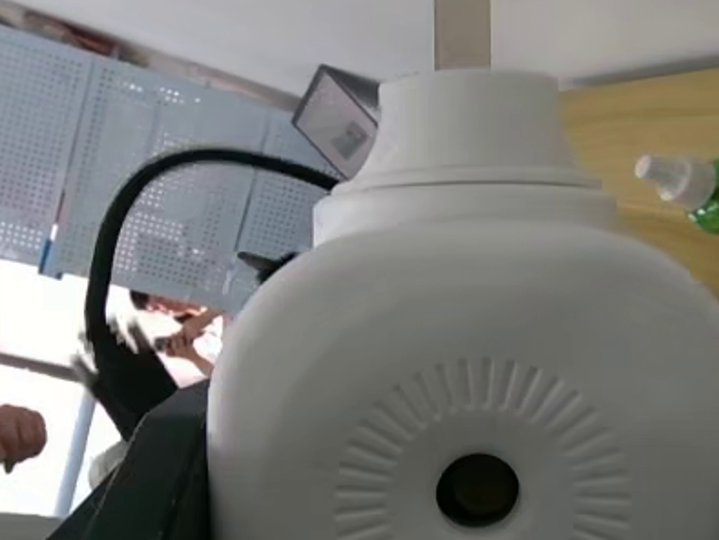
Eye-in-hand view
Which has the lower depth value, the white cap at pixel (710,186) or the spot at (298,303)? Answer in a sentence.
Of the spot at (298,303) and the white cap at pixel (710,186), the one nearer the lens is the spot at (298,303).

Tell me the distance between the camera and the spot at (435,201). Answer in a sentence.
Looking through the camera, the spot at (435,201) is about 0.074 meters away.

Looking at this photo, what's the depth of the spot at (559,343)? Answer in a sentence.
The distance from the camera to the spot at (559,343) is 0.068 meters.

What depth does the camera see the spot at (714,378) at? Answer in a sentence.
The camera is separated from the spot at (714,378) by 0.068 meters.

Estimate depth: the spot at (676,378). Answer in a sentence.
In camera coordinates, the spot at (676,378) has a depth of 0.068 meters.

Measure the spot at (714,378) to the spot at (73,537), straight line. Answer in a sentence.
The Euclidean distance from the spot at (714,378) to the spot at (73,537) measures 0.063 meters.

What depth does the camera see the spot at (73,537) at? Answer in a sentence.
Along the camera's viewing axis, the spot at (73,537) is 0.065 meters out.

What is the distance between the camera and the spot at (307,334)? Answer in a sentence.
In this image, the depth of the spot at (307,334) is roughly 0.070 meters.

